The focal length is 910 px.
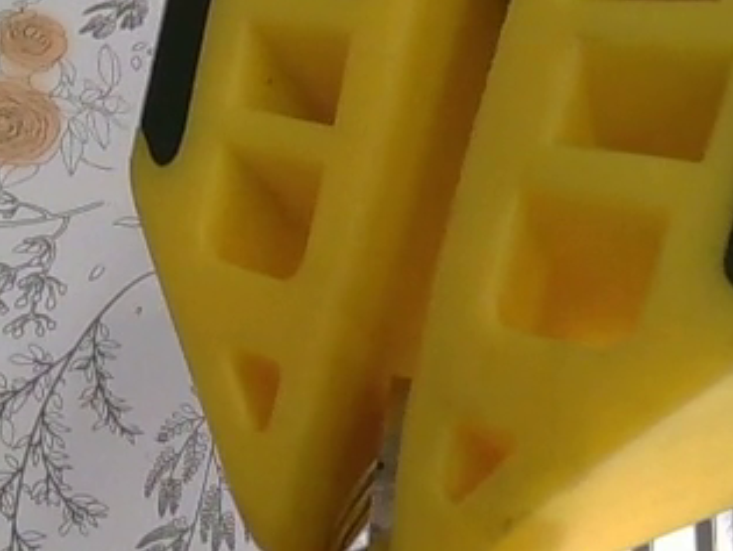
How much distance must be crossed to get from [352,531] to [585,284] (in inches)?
1.15

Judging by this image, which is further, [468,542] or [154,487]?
[154,487]

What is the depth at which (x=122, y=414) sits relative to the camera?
29.4 centimetres

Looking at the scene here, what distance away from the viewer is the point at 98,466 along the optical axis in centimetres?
28.4

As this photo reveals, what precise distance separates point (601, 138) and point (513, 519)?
29 millimetres

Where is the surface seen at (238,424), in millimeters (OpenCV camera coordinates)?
(-10, 12, 73)

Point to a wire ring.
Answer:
[361,540]

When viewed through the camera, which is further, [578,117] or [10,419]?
[10,419]

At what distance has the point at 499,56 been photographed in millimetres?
66

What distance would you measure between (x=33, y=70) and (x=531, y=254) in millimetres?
320

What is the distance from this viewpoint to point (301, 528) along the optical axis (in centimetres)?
7.1

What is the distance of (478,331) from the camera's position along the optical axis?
6.4 cm

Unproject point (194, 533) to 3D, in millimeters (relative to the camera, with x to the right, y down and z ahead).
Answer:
(-54, 81, 285)

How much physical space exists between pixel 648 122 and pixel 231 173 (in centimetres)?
3.5

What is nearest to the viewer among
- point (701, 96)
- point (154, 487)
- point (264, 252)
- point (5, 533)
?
point (701, 96)

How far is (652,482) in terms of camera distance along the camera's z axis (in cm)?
6.4

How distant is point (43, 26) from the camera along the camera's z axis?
35.6 centimetres

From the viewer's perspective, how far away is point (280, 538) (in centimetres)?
7.1
